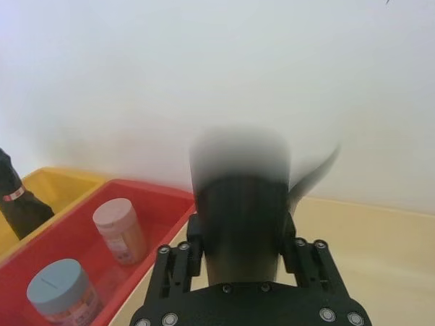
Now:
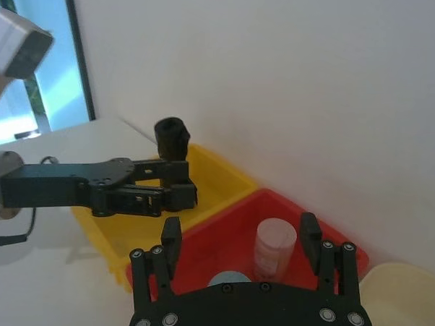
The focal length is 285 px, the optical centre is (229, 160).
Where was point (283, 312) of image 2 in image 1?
on the gripper
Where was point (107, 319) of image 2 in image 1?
out of view
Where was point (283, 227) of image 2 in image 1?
[118, 203]
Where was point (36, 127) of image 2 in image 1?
out of view
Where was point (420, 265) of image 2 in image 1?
hidden
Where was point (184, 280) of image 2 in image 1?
hidden
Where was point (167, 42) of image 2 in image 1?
out of view
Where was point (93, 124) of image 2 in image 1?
out of view
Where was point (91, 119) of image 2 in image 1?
out of view
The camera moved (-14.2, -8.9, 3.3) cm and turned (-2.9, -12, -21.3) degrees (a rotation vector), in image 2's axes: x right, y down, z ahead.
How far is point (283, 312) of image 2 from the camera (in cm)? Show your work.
Match in image 1: it moves with the camera, so can't triangulate
Estimated depth ≈ 10.2 cm
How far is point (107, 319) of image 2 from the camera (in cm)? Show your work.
Match in image 1: out of view, so can't triangulate
Estimated depth ≈ 33.5 cm
